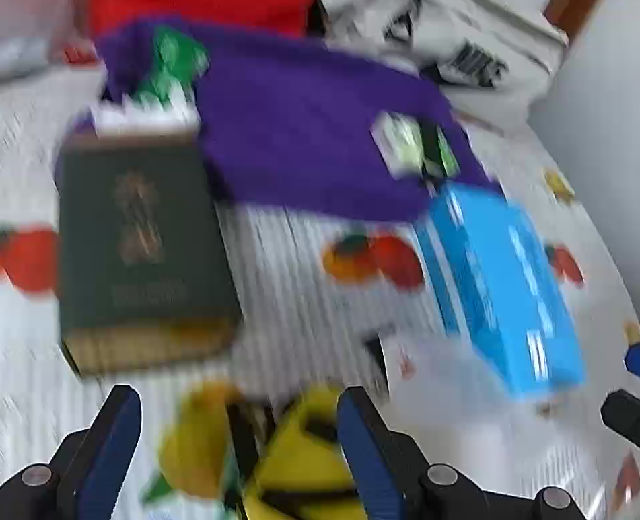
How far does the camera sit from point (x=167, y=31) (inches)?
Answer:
13
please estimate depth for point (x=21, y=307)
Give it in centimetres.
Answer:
18
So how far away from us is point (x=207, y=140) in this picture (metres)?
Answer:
0.30
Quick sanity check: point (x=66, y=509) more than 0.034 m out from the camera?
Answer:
Yes
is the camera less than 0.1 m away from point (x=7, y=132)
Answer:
No
